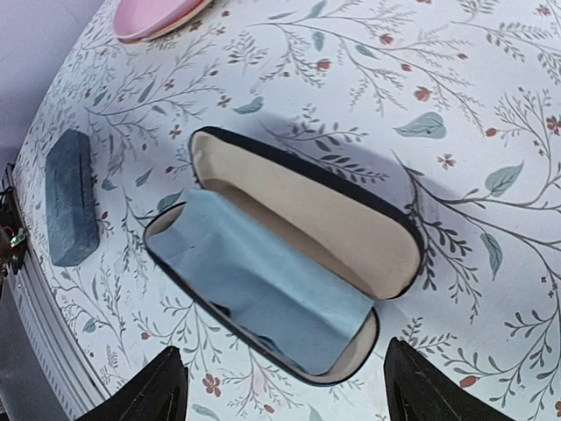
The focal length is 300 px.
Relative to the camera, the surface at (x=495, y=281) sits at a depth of 5.4 inches.
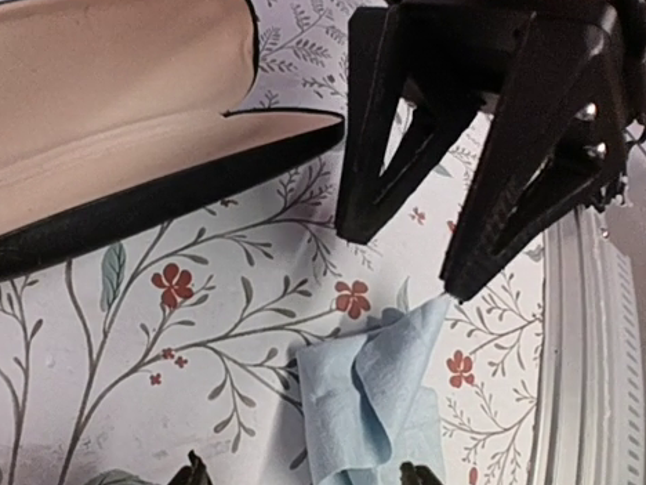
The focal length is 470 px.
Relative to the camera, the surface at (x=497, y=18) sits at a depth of 4.6 inches.
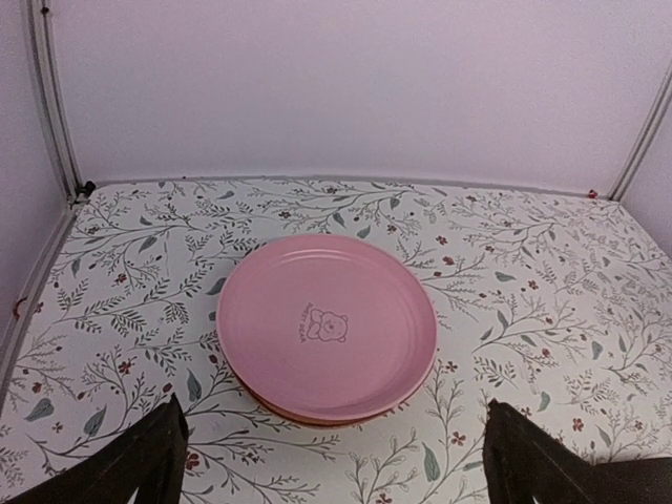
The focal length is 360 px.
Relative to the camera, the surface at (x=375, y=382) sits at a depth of 11.4 inches.
